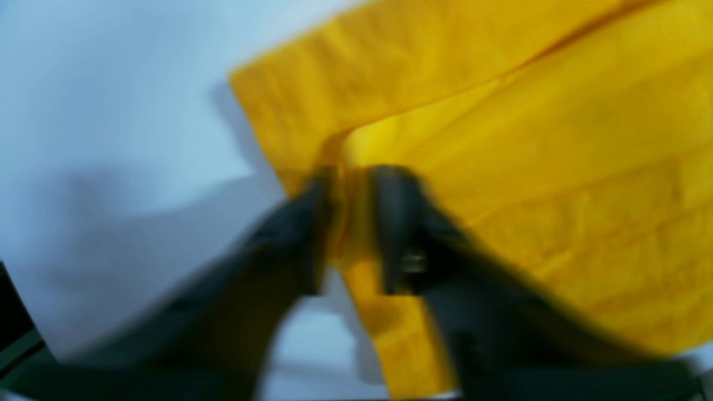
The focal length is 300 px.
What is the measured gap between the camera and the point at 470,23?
11.8 centimetres

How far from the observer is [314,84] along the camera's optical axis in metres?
0.134

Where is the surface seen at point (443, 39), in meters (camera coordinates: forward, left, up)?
(0.121, -0.032, 0.066)

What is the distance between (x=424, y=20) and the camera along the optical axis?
0.120m

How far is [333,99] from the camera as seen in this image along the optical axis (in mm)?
132

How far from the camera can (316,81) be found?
0.133m

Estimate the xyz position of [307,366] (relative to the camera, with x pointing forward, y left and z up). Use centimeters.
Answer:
(19.8, 3.6, -10.7)

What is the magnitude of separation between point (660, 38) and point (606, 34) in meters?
0.020

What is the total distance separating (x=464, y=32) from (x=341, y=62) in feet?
0.169

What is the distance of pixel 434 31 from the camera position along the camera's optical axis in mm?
121

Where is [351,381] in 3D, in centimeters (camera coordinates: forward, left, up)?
(19.1, 0.7, -11.3)

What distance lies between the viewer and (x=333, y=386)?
196mm

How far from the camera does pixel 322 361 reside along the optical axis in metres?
0.193

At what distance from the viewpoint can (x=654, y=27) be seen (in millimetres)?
109
